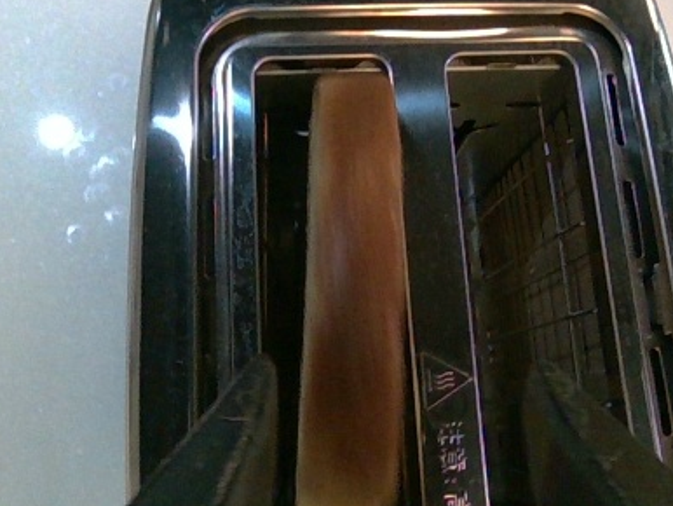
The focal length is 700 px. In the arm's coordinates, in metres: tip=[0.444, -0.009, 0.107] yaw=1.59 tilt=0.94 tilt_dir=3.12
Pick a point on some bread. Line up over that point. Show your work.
Bread: at (351, 306)
Going straight down, the gripper lands at: (365, 429)
Gap right in the image ~ -0.003 m
Gap up in the image ~ 0.026 m
Image right, in the arm's axes = (cos(yaw), sin(yaw)) = (cos(1.59), sin(1.59)) = (-0.019, 1.000)
Image up, in the arm's axes = (-sin(yaw), cos(yaw)) = (-1.000, -0.019)
Move = gap right * image right + gap up * image up = -0.003 * (-0.019, 1.000) + 0.026 * (-1.000, -0.019) = (-0.026, -0.003) m
Target = tip + move = (0.444, -0.009) + (-0.026, -0.003) = (0.418, -0.012) m
Length of the move = sqrt((-0.026)**2 + (-0.003)**2) = 0.026 m
Lined up before moving (within 0.02 m)? 0.026 >= 0.02, so no
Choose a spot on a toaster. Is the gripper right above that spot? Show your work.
Toaster: at (187, 44)
Going straight down, the gripper lands at: (365, 429)
Gap right in the image ~ -0.049 m
Gap up in the image ~ 0.101 m
Image right, in the arm's axes = (cos(yaw), sin(yaw)) = (cos(1.59), sin(1.59)) = (-0.019, 1.000)
Image up, in the arm's axes = (-sin(yaw), cos(yaw)) = (-1.000, -0.019)
Move = gap right * image right + gap up * image up = -0.049 * (-0.019, 1.000) + 0.101 * (-1.000, -0.019) = (-0.100, -0.051) m
Target = tip + move = (0.444, -0.009) + (-0.100, -0.051) = (0.344, -0.060) m
Length of the move = sqrt((-0.100)**2 + (-0.051)**2) = 0.112 m
Lined up (within 0.02 m)? 0.112 >= 0.02, so no
